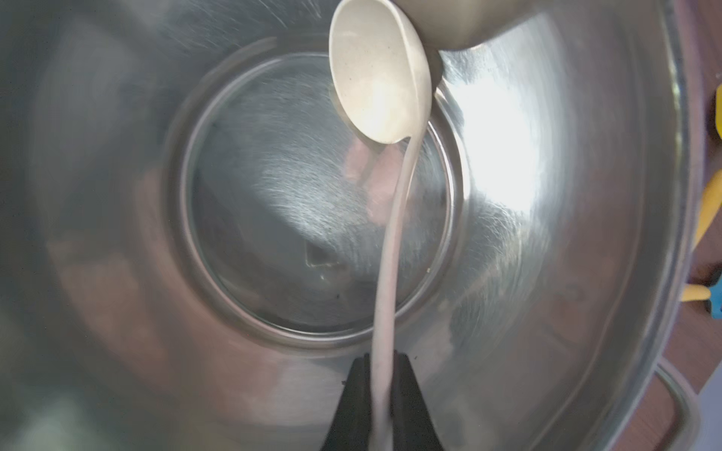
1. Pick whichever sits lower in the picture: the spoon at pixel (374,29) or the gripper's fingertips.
In the picture, the gripper's fingertips appear lower than the spoon at pixel (374,29).
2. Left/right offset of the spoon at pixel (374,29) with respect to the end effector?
Should be 2 millimetres to the left.
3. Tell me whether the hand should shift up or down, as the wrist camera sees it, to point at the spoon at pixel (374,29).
Camera frame says up.
